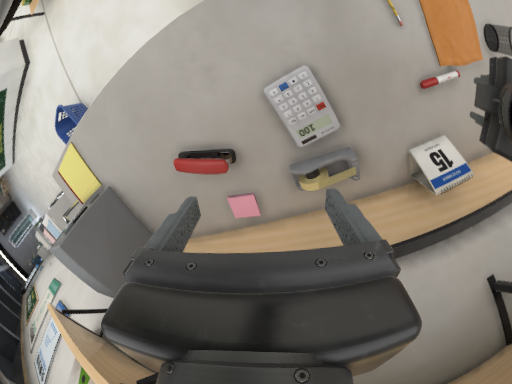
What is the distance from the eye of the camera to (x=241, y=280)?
0.063 metres

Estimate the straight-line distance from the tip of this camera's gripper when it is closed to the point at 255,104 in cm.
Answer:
27.3

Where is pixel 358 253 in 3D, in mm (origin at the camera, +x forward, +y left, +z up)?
(67, -41, -25)

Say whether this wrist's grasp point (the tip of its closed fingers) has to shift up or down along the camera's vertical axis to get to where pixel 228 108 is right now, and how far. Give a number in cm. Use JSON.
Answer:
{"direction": "up", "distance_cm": 18.4}

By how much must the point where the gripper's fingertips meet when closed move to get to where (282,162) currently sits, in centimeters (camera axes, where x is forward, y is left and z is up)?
(27.5, -5.7, 7.8)

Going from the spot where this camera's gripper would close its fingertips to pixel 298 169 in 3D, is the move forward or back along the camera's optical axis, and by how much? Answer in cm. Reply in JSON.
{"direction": "forward", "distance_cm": 24.1}

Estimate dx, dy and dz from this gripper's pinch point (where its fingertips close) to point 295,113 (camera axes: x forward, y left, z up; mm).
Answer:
(186, -72, 162)

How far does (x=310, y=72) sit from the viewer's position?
0.298m

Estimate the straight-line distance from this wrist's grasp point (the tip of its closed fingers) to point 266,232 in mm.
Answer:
388

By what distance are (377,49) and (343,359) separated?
44.1 centimetres

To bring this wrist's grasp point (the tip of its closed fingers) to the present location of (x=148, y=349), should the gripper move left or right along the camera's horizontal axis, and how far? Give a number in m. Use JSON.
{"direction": "left", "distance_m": 0.037}

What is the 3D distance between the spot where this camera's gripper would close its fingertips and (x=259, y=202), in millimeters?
360

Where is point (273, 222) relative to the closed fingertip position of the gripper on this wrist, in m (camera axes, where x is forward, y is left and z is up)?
(0.392, -0.046, -0.079)

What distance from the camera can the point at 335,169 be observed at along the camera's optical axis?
1.333ft

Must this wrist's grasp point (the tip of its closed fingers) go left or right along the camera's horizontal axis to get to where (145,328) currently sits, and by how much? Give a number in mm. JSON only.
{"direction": "left", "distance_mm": 39}

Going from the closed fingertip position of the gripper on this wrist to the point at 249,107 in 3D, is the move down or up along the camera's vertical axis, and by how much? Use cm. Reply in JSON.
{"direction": "up", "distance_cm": 18.2}

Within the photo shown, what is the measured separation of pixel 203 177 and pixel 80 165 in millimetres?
535

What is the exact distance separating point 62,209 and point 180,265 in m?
2.108

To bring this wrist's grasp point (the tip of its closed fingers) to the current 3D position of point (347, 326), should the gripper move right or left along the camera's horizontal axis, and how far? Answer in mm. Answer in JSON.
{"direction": "right", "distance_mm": 21}

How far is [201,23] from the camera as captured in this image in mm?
262
